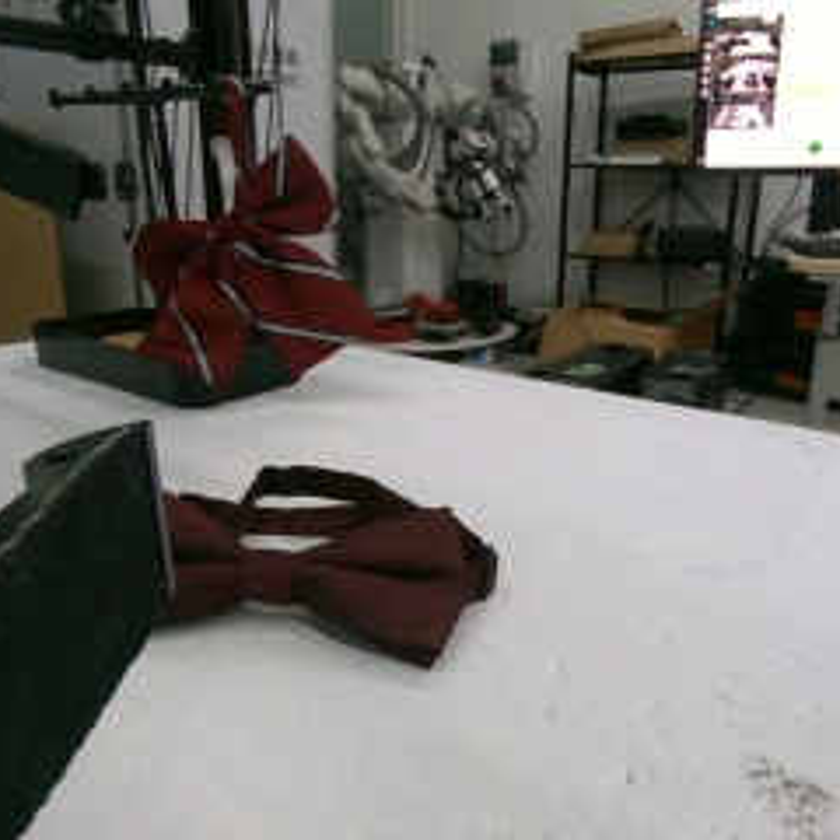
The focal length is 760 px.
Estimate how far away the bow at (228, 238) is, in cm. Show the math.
Real span ≈ 12.5 cm
Edges: (140, 268), (332, 204)
Span in the image = sqrt((332 - 140)^2 + (268 - 204)^2) = 202 px
Distance from the camera = focal length * real span / span in the image = 760 * 12.5 / 202 = 47.0 cm
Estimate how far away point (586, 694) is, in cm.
21.2
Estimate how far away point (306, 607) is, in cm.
23.5
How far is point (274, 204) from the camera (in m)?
0.442
